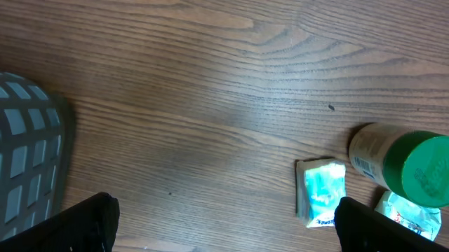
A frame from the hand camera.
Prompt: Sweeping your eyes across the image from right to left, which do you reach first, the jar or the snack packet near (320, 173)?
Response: the jar

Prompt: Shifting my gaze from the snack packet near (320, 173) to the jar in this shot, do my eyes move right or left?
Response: right

